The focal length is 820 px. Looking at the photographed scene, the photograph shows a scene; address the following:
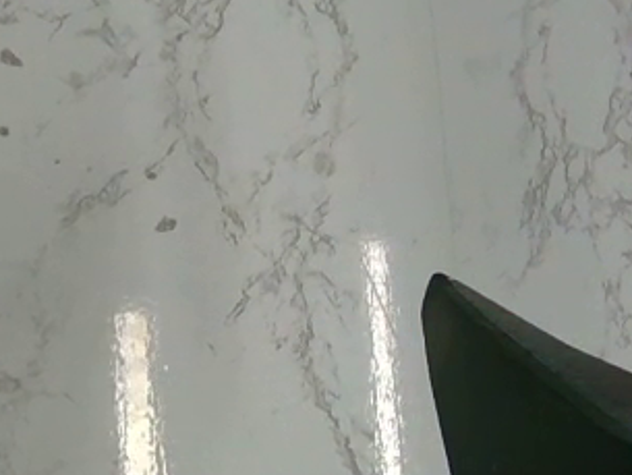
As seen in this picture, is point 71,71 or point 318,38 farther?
point 318,38

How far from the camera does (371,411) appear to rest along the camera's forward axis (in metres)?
0.428

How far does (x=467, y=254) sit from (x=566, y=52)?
0.493ft

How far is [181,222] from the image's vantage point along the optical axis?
0.383 meters

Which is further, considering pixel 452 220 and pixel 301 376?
pixel 452 220

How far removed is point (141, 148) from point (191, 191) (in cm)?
3.2

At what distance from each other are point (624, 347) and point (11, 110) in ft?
1.261

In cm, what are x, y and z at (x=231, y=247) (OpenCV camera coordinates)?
(-4.2, 0.5, 39.5)

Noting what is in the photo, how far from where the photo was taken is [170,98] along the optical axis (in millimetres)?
385

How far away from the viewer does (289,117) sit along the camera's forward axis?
41.7 cm

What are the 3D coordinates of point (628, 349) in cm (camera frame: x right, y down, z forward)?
(18.7, 6.7, 52.2)

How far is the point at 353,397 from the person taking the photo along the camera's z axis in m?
0.423

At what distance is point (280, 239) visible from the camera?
409 mm

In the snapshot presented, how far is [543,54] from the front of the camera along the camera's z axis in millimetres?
509

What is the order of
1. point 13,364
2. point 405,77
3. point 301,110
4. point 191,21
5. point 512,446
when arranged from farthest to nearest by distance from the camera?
point 405,77 → point 301,110 → point 191,21 → point 13,364 → point 512,446

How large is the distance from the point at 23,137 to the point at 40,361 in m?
0.100

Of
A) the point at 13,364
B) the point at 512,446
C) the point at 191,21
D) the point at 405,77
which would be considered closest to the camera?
the point at 512,446

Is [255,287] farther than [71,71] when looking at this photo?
Yes

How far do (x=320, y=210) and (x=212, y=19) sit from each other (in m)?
0.111

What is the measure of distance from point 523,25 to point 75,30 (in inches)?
10.80

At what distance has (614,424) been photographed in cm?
8.9

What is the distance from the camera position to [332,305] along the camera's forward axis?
42.1cm

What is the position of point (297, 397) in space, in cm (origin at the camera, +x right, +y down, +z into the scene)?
(-1.0, 7.9, 40.7)
